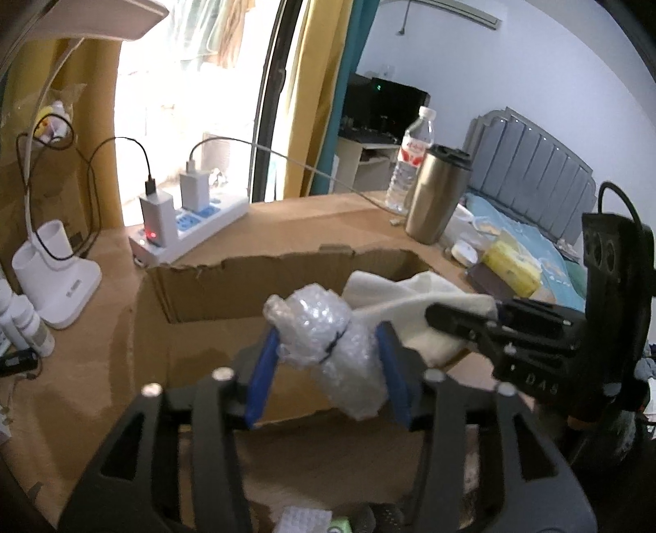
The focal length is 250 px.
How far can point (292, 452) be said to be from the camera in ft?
0.474

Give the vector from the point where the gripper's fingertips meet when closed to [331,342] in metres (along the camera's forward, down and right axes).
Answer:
(-0.024, -0.001, 0.003)

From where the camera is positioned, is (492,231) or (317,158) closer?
(317,158)

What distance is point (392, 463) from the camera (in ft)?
0.479

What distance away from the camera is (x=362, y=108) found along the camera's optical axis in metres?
1.519

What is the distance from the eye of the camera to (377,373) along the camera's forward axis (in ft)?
0.336

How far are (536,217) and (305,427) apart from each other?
8.300 feet

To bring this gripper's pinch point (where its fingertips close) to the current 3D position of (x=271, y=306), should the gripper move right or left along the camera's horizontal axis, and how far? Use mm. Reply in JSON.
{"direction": "left", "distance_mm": 24}

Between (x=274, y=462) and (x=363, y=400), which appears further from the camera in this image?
(x=274, y=462)

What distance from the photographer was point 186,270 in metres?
0.174

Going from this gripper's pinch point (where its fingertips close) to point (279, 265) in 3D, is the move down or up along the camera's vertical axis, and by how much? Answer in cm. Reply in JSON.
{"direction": "up", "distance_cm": 3.5}

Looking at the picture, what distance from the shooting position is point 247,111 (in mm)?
1330

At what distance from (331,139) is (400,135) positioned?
0.845 m

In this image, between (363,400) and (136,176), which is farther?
(136,176)

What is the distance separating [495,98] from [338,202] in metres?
2.032

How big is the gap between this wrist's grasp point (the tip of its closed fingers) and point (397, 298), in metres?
0.075

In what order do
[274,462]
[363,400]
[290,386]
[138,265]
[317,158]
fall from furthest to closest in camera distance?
[317,158], [138,265], [290,386], [274,462], [363,400]

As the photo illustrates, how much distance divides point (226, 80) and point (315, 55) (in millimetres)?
811

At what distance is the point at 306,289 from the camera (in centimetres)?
12.2

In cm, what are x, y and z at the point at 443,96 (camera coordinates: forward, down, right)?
(153.2, -135.7, 95.1)

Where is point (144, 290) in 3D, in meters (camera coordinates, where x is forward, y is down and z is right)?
(0.148, 0.018, -0.132)

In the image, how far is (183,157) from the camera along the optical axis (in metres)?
1.498

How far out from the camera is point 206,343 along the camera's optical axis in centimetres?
19.3

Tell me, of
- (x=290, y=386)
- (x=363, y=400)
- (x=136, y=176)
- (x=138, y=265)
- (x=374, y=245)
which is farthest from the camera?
(x=136, y=176)

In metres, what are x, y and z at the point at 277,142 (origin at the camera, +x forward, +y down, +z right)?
(1.131, -0.606, -0.240)

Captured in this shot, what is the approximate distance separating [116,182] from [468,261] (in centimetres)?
63.9

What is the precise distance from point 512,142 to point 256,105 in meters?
1.953
